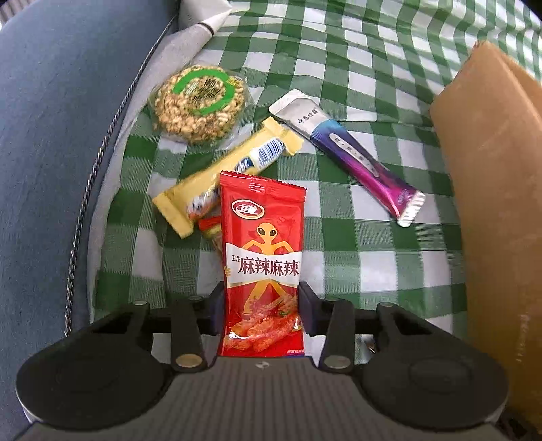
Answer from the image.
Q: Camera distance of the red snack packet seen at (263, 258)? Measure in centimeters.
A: approx. 14.1 centimeters
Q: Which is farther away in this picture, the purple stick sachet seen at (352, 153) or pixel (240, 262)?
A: the purple stick sachet seen at (352, 153)
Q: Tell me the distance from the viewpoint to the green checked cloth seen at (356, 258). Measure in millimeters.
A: approx. 183 millimeters
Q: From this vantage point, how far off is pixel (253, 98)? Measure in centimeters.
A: approx. 22.3 centimeters
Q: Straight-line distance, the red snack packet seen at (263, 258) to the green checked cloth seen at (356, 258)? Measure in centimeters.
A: approx. 8.3 centimeters
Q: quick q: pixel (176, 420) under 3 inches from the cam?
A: yes
